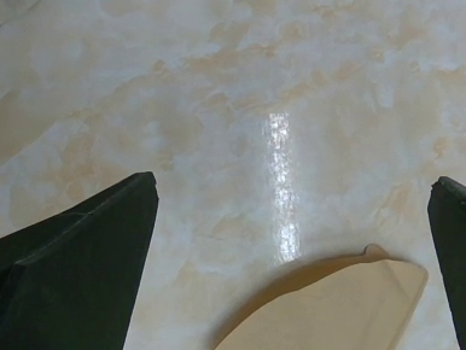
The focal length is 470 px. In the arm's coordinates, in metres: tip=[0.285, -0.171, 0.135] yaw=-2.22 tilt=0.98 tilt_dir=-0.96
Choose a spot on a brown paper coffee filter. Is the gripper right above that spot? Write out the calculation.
Brown paper coffee filter: at (313, 339)
Going straight down, the gripper lands at: (202, 172)
Gap right in the picture: about 0.066 m
Gap up in the picture: about -0.100 m
Picture right, in the arm's axes = (cos(yaw), sin(yaw)) = (cos(-2.22), sin(-2.22)) = (-0.605, -0.797)
Picture up, in the arm's axes = (-sin(yaw), cos(yaw)) = (0.797, -0.605)
Move = gap right * picture right + gap up * picture up = 0.066 * (-0.605, -0.797) + (-0.100) * (0.797, -0.605) = (-0.120, 0.008) m
New position = tip + move = (0.285, -0.171) + (-0.120, 0.008) = (0.165, -0.163) m
Distance to move = sqrt((-0.120)^2 + 0.008^2) = 0.120 m
Lined up (within 0.02 m)? 0.120 >= 0.02, so no
